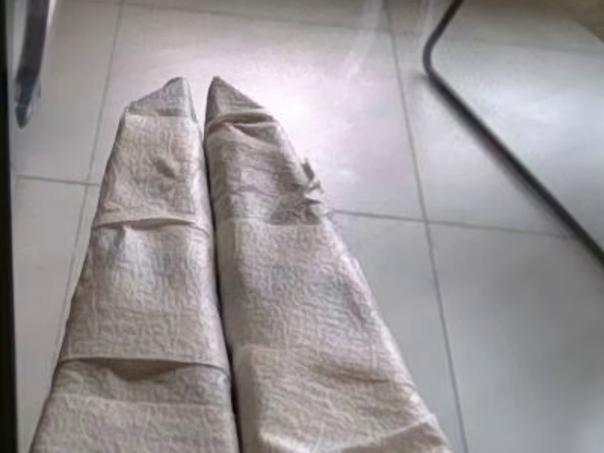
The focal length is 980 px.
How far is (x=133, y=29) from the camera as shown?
1.92 metres

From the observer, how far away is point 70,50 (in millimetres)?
1844

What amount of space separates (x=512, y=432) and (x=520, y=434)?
0.01 meters

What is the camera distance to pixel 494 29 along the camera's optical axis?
2116 mm

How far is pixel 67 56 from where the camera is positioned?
183.5cm

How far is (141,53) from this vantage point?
1872mm

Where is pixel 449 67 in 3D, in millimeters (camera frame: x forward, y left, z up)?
(2010, -281, 311)

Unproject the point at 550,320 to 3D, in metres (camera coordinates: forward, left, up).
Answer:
(1.648, -0.378, -0.148)

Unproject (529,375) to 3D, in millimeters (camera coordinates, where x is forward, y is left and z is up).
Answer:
(1568, -329, -223)

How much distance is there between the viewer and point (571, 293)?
5.565ft

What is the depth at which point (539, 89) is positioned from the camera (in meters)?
2.00

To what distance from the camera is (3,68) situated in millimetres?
725

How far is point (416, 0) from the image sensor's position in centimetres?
213.0
